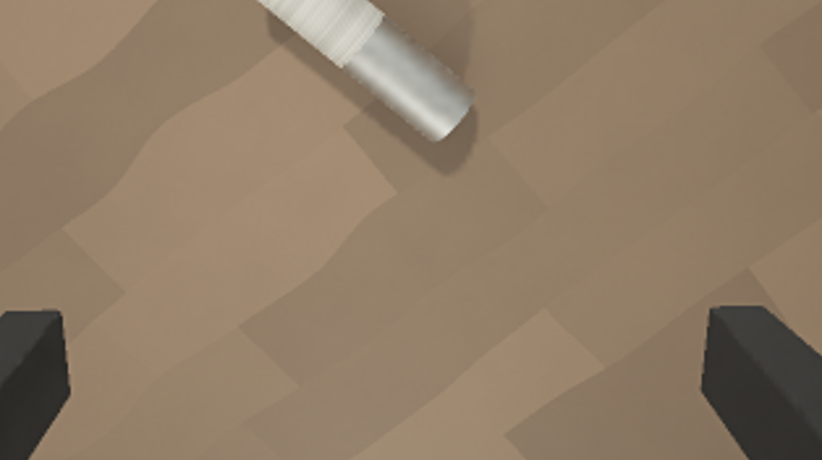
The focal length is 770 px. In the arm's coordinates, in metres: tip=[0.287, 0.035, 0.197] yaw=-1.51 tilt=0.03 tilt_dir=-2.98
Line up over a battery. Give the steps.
Battery: at (367, 45)
Where the gripper would land: (380, 123)
Error right in the picture: about -0.004 m
Error up in the picture: about 0.029 m
Picture right, in the arm's axes = (cos(yaw), sin(yaw)) = (cos(-1.51), sin(-1.51)) = (0.061, -0.998)
Picture up, in the arm's axes = (-sin(yaw), cos(yaw)) = (0.998, 0.061)
Move = error right * picture right + error up * picture up = -0.004 * (0.061, -0.998) + 0.029 * (0.998, 0.061) = (0.029, 0.006) m
Goal = tip + move = (0.287, 0.035) + (0.029, 0.006) = (0.316, 0.041) m
Length of the move = sqrt(0.029^2 + 0.006^2) = 0.030 m
Lined up to begin with (within 0.02 m)? 0.030 >= 0.02, so no
